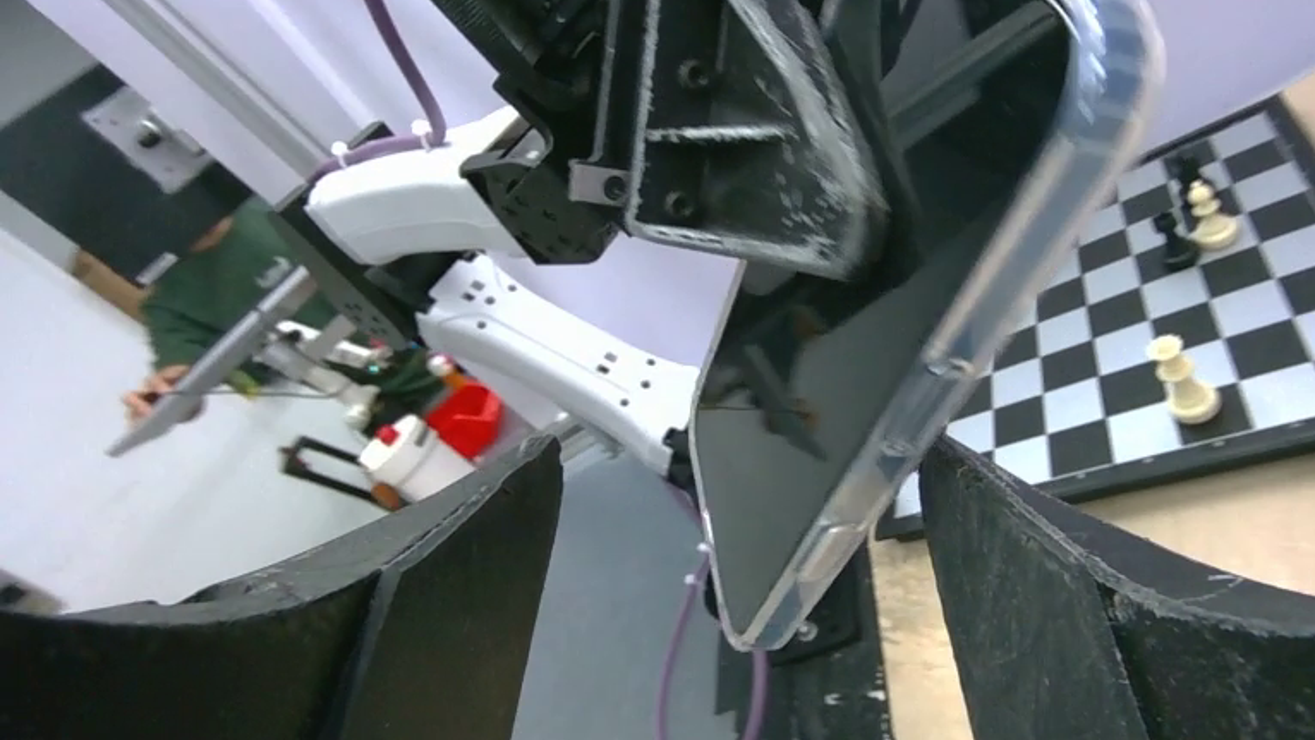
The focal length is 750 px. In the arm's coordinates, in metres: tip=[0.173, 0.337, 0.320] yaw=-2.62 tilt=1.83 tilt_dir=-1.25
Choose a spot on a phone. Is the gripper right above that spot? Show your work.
Phone: at (1018, 86)
Spot straight below the gripper: below the picture
Offset right in the picture ≈ 0.078 m
Offset up in the picture ≈ -0.019 m (measured in the arm's xy plane; from this camera angle, the point appears above the landing spot)
Picture right, in the arm's axes = (cos(yaw), sin(yaw)) = (cos(-2.62), sin(-2.62)) = (-0.867, -0.498)
Picture up, in the arm's axes = (-sin(yaw), cos(yaw)) = (0.498, -0.867)
Move = offset right × picture right + offset up × picture up = 0.078 × (-0.867, -0.498) + (-0.019) × (0.498, -0.867) = (-0.077, -0.022) m
Target = tip + move = (0.173, 0.337) + (-0.077, -0.022) = (0.096, 0.315) m
Length of the move = √((-0.077)² + (-0.022)²) = 0.080 m
Lined up (within 0.02 m)? 0.080 ≥ 0.02, so no
